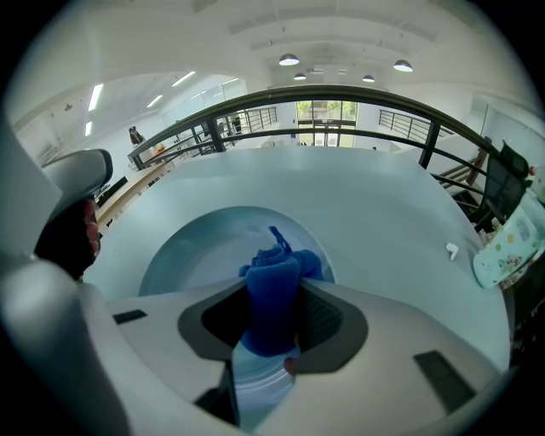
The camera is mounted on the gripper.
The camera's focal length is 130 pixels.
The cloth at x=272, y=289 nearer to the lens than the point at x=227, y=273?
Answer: Yes.
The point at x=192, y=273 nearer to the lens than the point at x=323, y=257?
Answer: No.
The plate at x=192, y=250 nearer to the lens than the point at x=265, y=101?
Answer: Yes.
